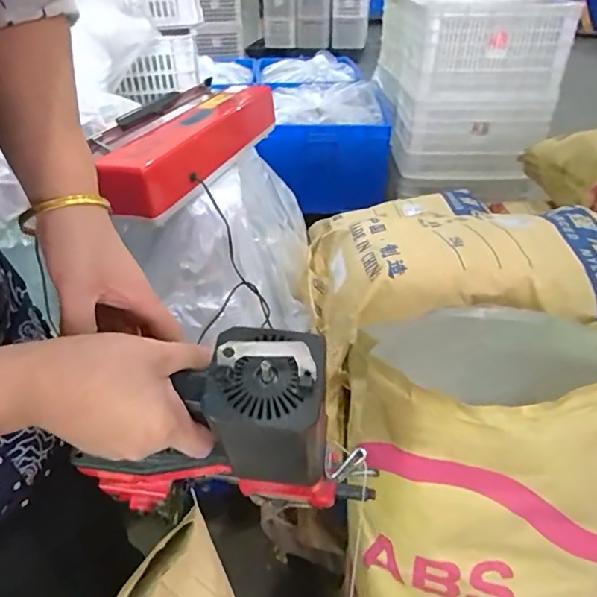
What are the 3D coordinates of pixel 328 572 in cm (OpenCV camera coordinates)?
(5.9, 54.8, 102.3)

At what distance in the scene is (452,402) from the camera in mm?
572

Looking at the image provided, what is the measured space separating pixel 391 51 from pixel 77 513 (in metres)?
2.13

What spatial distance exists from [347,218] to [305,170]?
30.3 centimetres

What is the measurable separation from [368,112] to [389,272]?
1.46 m

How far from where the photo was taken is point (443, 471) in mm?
597

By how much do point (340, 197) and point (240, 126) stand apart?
96.6 cm

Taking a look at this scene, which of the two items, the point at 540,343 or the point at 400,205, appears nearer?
the point at 540,343

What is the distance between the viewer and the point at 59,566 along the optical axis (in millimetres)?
483

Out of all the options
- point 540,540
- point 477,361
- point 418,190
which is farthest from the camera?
point 418,190

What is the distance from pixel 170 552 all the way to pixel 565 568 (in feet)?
1.70

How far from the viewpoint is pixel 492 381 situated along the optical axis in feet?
2.44

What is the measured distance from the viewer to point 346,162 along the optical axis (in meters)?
1.89

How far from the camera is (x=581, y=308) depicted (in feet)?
2.86

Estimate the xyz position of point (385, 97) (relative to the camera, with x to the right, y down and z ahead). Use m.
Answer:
(0.396, -0.923, 2.256)

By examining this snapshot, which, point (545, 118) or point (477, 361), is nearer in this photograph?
point (477, 361)

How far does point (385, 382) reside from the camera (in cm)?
62.8

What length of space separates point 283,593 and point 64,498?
2.380 ft

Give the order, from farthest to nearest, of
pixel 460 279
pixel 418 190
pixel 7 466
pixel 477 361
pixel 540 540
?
pixel 418 190 > pixel 460 279 > pixel 477 361 > pixel 540 540 > pixel 7 466

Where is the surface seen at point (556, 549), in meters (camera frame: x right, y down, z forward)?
(0.317, 0.308, 0.636)

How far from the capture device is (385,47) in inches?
84.35

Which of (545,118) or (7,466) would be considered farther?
(545,118)

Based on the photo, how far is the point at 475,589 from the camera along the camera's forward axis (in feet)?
2.16
